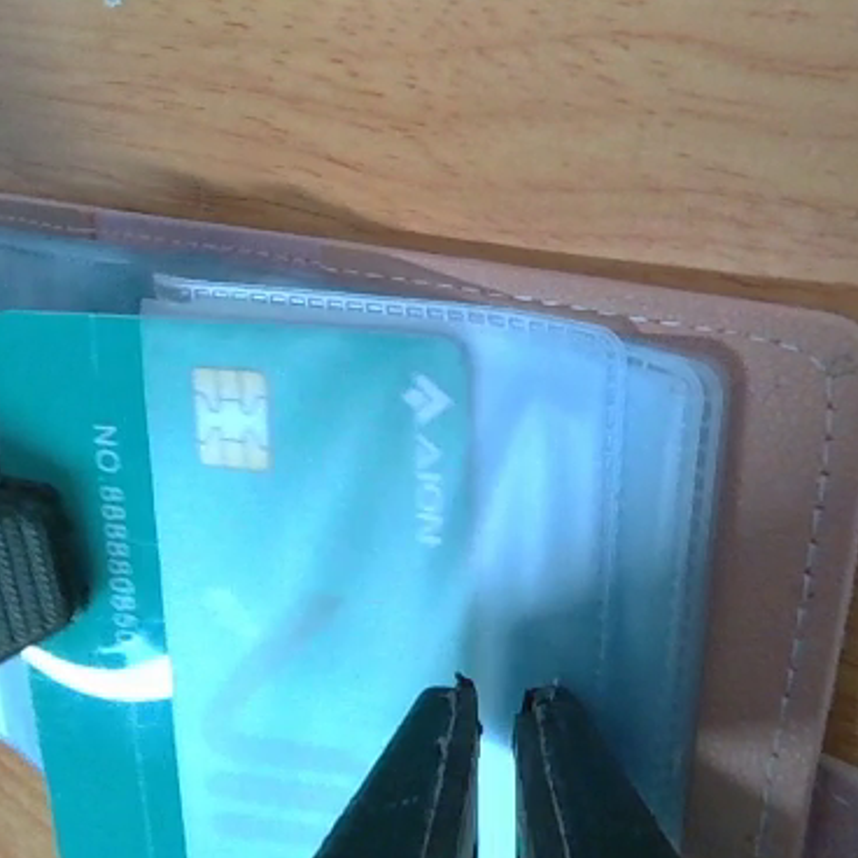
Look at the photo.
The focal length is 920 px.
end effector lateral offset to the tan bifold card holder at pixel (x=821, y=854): right: 3 cm
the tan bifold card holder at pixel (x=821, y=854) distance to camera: 8 cm
